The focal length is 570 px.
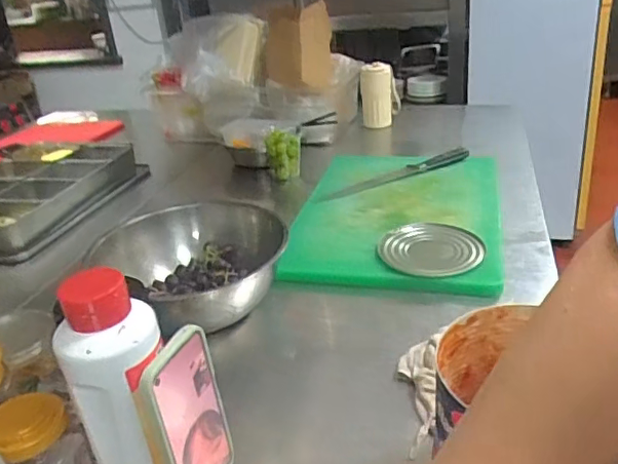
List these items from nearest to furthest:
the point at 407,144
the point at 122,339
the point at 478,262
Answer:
1. the point at 122,339
2. the point at 478,262
3. the point at 407,144

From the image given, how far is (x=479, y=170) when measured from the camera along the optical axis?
1.084 m

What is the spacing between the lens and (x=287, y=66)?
1.370m

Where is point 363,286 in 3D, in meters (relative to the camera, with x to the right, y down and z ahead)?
(0.077, 0.077, 0.800)

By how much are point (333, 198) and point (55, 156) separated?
671 millimetres

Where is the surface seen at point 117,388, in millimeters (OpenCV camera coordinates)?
(-145, 119, 436)

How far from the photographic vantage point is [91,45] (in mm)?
2466

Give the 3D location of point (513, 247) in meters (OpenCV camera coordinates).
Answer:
(0.308, 0.024, 0.863)

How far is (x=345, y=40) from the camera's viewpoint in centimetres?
246.5

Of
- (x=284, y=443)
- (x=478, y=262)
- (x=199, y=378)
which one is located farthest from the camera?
(x=478, y=262)

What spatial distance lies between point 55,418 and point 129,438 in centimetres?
6.6

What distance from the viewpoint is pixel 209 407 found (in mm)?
508

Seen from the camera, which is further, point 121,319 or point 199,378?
point 199,378

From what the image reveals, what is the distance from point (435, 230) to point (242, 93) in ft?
2.139

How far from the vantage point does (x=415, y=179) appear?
1077mm

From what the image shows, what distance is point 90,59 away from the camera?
2545mm

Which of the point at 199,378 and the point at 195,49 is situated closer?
the point at 199,378

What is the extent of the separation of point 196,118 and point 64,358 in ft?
3.423

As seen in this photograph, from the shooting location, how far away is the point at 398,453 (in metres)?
0.555

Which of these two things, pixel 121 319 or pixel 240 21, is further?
pixel 240 21

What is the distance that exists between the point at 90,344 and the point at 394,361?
369 millimetres

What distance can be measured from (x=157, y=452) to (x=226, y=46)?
1.108 m

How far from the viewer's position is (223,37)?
136.5 centimetres
